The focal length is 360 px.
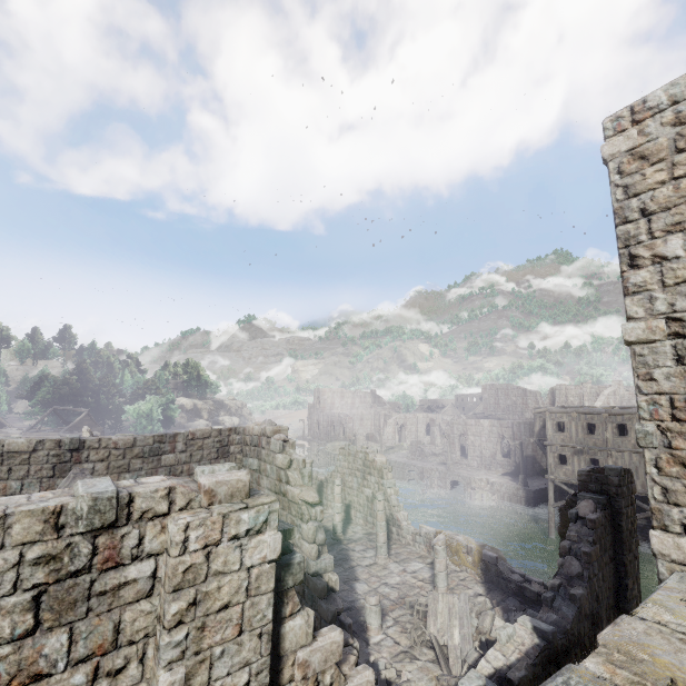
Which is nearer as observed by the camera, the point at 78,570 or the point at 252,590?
the point at 78,570

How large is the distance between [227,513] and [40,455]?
10260 mm

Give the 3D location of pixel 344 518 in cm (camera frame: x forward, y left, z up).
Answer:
(2376, -9, -1184)

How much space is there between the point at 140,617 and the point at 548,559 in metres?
30.1

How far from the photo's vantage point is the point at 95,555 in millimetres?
3719

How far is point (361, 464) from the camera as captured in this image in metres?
23.2

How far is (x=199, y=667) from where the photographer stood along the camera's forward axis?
390cm

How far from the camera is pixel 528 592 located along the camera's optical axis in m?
14.1

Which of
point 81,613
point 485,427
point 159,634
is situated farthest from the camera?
point 485,427

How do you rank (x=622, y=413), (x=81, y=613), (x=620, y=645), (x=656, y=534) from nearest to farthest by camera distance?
(x=620, y=645)
(x=81, y=613)
(x=656, y=534)
(x=622, y=413)

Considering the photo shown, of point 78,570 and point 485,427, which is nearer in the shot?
point 78,570

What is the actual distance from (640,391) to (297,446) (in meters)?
77.2

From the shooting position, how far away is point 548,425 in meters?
31.1

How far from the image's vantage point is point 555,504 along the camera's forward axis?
29718 mm

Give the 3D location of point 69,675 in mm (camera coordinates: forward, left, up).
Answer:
(3491, 2682, -3271)

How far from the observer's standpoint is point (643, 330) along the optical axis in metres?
4.59

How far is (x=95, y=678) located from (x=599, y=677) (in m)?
4.56

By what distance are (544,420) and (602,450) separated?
647 centimetres

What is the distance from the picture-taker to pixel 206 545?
4093 mm

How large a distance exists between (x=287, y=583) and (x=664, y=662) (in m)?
4.04

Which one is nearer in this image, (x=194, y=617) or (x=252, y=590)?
(x=194, y=617)

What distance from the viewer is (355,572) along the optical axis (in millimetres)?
16699

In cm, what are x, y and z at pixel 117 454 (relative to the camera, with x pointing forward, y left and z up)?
(1198, 756, -375)
